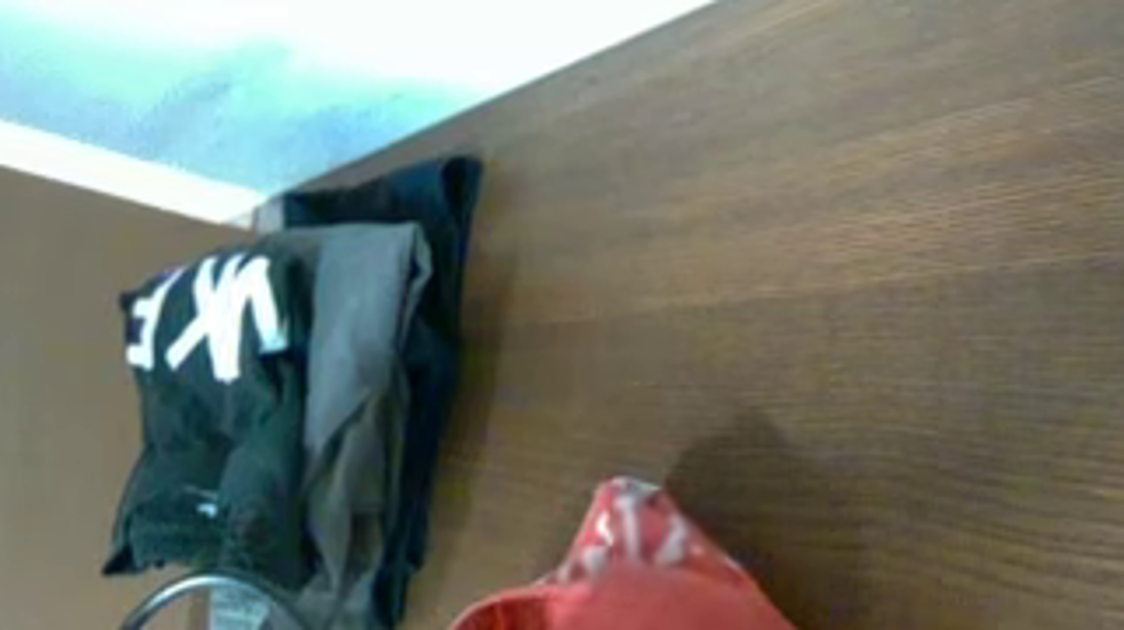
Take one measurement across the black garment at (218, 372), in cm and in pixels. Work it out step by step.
True size ≈ 19.5 cm
Edge pixels: (206, 563), (227, 249)
Size in the image = √((227 − 206)² + (563 − 249)²) = 315 px
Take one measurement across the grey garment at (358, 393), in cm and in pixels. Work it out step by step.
True size ≈ 20.4 cm
Edge pixels: (342, 224), (376, 569)
Size in the image = √((376 − 342)² + (569 − 224)²) = 347 px
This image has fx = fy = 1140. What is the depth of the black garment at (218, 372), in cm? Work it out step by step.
Depth = focal length × true size ÷ size in the image = 1140 × 19.5 ÷ 315 = 70.6 cm
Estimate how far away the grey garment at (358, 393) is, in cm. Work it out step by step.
Depth = focal length × true size ÷ size in the image = 1140 × 20.4 ÷ 347 = 67.0 cm
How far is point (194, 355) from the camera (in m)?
0.720
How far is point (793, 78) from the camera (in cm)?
47.8
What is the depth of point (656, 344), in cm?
52.6
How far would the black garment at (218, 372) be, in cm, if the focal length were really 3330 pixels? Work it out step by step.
Depth = focal length × true size ÷ size in the image = 3330 × 19.5 ÷ 315 = 206.1 cm
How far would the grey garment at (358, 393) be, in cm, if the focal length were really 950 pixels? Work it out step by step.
Depth = focal length × true size ÷ size in the image = 950 × 20.4 ÷ 347 = 55.9 cm
